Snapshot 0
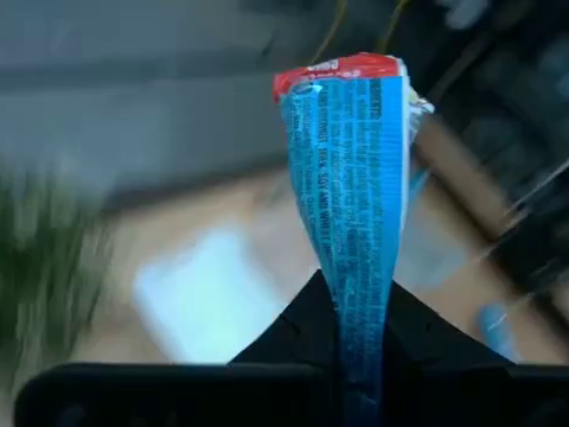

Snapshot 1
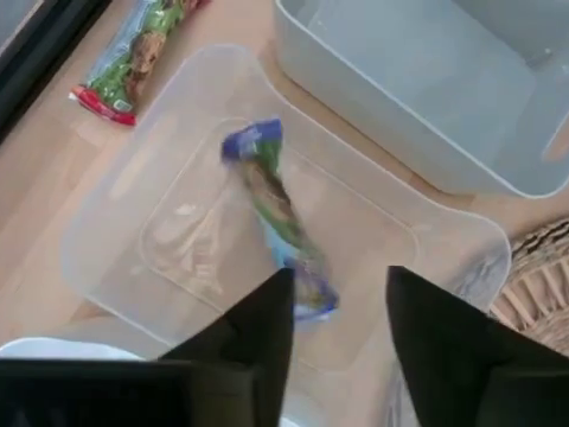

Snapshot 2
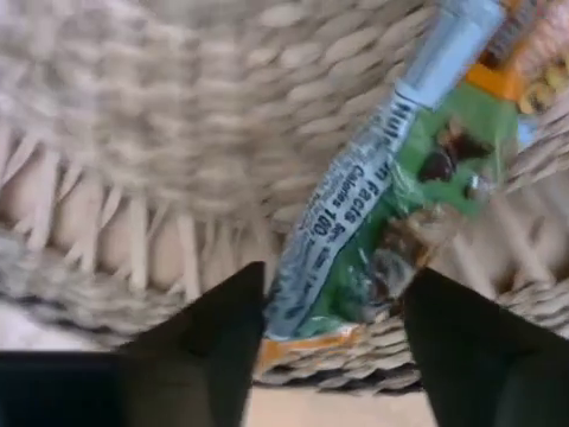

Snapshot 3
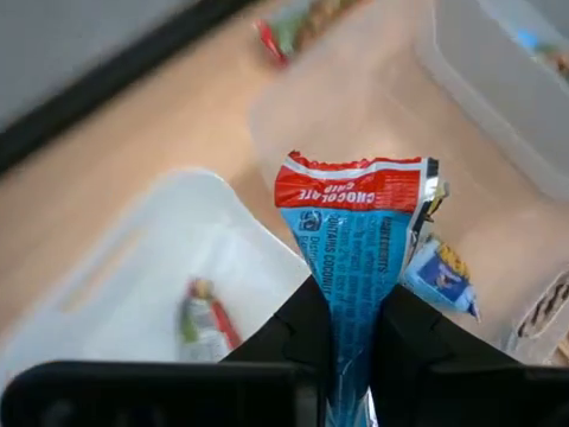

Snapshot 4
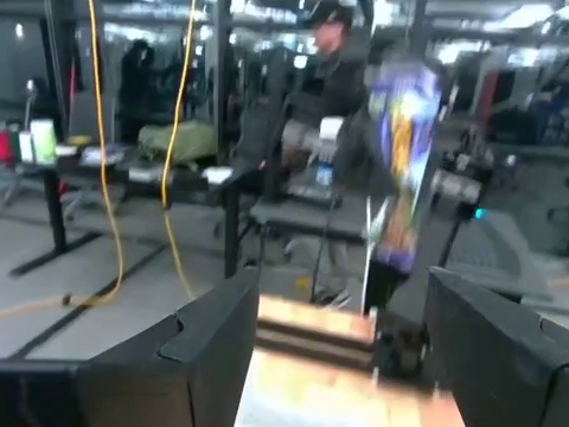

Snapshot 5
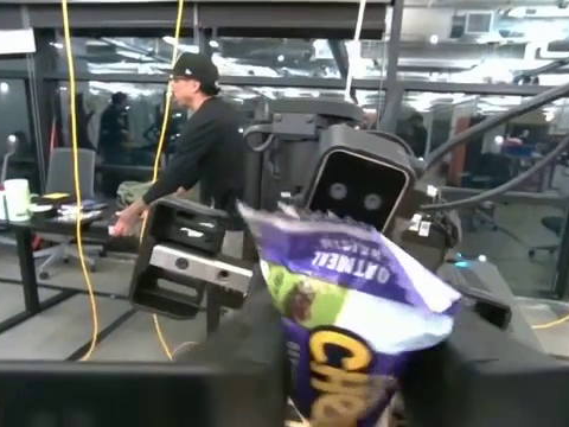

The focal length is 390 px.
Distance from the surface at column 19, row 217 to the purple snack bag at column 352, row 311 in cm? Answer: ~259.0 cm
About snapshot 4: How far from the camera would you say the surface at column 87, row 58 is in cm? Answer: The depth is 376.9 cm.
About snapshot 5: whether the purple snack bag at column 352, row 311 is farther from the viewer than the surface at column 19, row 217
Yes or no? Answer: No
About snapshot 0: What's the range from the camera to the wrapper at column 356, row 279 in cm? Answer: Somewhere near 7.2 cm.
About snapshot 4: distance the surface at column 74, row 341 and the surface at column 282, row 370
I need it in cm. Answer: About 171.1 cm.
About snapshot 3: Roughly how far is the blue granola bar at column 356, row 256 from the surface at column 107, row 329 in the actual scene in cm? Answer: Roughly 17.1 cm in a straight line.
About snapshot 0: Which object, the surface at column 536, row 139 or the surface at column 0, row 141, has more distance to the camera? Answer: The surface at column 0, row 141 is the more distant one.
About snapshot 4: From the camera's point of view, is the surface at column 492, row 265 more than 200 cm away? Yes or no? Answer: No
